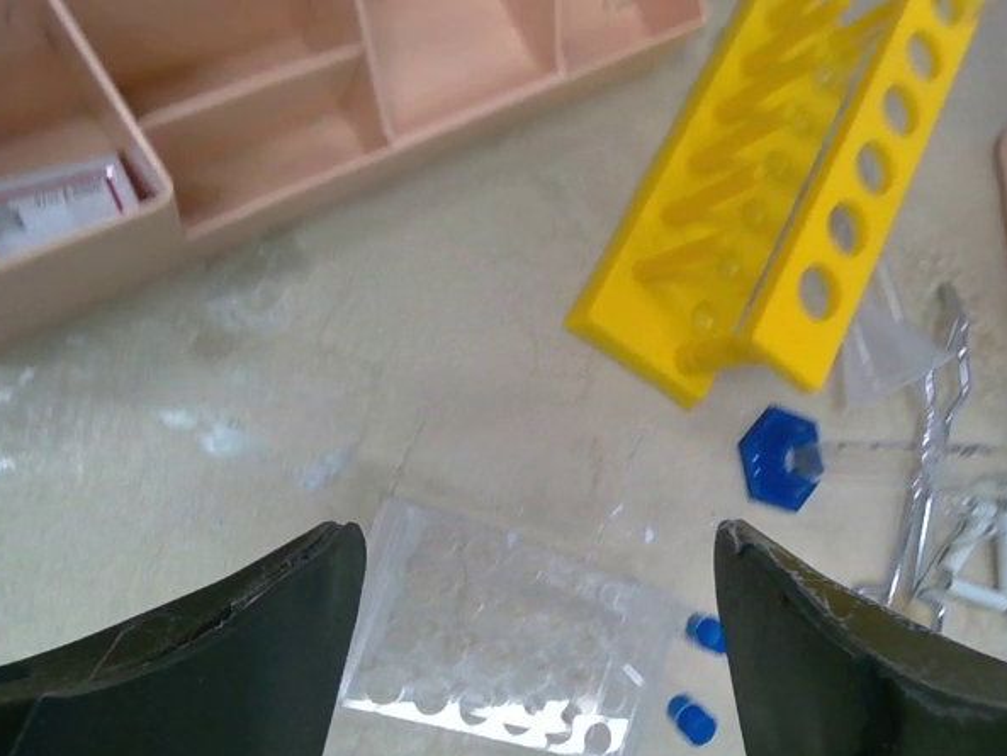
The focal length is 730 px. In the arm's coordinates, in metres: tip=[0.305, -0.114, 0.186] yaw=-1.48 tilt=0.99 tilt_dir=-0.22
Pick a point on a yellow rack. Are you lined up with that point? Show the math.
Yellow rack: at (731, 276)
Where the gripper would land if lowered straight down: (380, 508)
Offset right in the image ≈ 0.164 m
Offset up in the image ≈ 0.113 m
Image right, in the arm's axes = (cos(yaw), sin(yaw)) = (cos(-1.48), sin(-1.48)) = (0.091, -0.996)
Image up, in the arm's axes = (-sin(yaw), cos(yaw)) = (0.996, 0.091)
Move = offset right × image right + offset up × image up = 0.164 × (0.091, -0.996) + 0.113 × (0.996, 0.091) = (0.127, -0.153) m
Target = tip + move = (0.305, -0.114) + (0.127, -0.153) = (0.432, -0.267) m
Length of the move = √(0.127² + (-0.153)²) = 0.199 m
Lined up (within 0.02 m)? 0.199 ≥ 0.02, so no
